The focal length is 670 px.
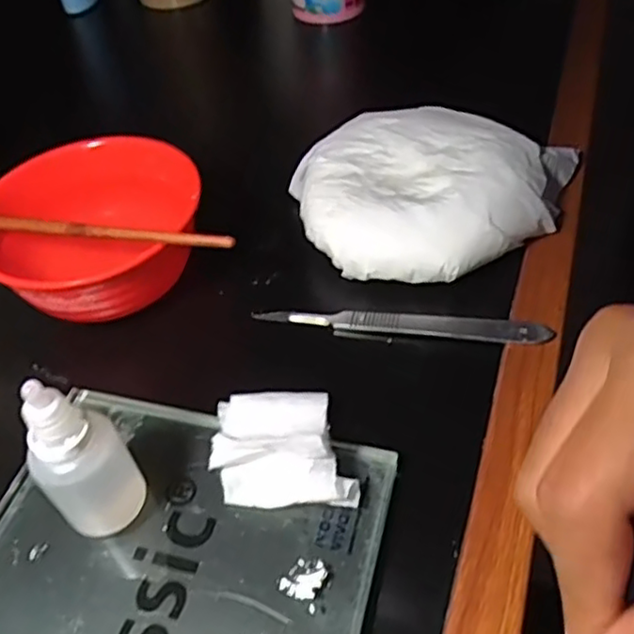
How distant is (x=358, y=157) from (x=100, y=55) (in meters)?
0.387

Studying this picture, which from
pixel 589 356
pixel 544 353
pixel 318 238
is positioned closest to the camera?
pixel 589 356

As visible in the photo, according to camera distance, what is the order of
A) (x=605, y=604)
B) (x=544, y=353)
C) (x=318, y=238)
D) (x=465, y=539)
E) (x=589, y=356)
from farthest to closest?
(x=318, y=238), (x=544, y=353), (x=465, y=539), (x=589, y=356), (x=605, y=604)

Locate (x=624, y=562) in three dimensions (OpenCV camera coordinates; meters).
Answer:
(0.070, 0.056, 0.153)

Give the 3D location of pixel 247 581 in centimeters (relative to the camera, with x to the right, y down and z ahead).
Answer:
(-2.5, 9.6, 24.1)

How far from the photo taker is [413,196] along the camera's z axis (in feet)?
1.084

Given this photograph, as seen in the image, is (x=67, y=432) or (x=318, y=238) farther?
(x=318, y=238)

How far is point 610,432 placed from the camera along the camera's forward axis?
0.505ft

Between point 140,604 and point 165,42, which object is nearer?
point 140,604

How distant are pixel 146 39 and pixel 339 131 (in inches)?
13.53

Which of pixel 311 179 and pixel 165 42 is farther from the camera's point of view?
pixel 165 42

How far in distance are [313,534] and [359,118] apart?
228 mm

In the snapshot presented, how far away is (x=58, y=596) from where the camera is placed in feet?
0.788

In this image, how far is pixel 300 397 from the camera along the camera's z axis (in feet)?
0.939

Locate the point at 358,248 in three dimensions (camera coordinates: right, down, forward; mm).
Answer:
(20, -33, 321)

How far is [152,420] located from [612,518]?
0.198 m

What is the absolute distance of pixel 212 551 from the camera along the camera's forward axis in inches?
9.84

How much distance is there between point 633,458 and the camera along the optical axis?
151 mm

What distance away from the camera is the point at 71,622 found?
0.769 ft

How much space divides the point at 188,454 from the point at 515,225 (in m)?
0.187

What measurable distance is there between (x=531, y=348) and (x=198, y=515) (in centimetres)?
16.2

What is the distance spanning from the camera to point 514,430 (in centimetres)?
27.4

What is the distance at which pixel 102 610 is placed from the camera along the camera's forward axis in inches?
9.34
